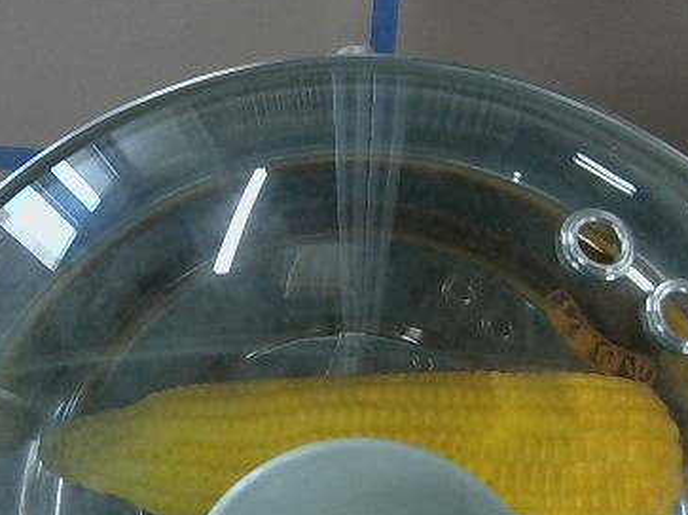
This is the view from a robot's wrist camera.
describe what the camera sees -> A yellow corn cob seen through a round clear glass lid with a grey knob and metal-rimmed holes, on a grey-brown surface with blue strips.
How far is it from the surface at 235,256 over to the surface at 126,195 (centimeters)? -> ~4.3 centimetres
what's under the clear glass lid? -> a yellow corn cob
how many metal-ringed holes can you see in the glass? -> two
